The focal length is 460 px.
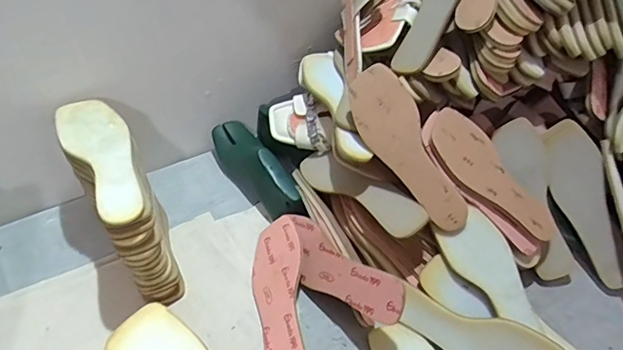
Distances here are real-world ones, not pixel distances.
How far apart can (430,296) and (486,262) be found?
8.8 centimetres

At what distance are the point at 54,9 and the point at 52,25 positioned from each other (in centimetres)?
2.1

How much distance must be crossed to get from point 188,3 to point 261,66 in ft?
0.608

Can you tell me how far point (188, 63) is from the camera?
71.4 centimetres

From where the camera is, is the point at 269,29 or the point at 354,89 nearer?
the point at 354,89

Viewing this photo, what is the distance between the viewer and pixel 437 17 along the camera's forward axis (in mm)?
639

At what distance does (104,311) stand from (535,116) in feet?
2.344

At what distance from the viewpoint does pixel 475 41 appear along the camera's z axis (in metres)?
0.651

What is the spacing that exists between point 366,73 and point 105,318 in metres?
0.491

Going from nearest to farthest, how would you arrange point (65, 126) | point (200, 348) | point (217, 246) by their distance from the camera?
point (200, 348), point (65, 126), point (217, 246)

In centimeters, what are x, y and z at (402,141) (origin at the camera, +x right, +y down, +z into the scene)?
(12.2, -4.6, 62.5)

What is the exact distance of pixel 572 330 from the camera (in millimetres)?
645

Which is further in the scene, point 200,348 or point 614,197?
point 614,197

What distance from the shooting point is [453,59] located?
0.621m

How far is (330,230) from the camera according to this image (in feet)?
2.228

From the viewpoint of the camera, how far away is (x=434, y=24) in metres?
0.638

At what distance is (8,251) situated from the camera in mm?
699

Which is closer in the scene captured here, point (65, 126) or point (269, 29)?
point (65, 126)

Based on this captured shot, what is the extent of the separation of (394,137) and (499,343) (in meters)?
0.295

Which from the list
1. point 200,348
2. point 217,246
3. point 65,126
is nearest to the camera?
point 200,348

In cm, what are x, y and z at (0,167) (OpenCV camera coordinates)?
(-45.1, -1.1, 67.5)

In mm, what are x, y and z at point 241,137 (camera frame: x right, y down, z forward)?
(-125, -68, 829)

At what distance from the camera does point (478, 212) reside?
62.7 cm
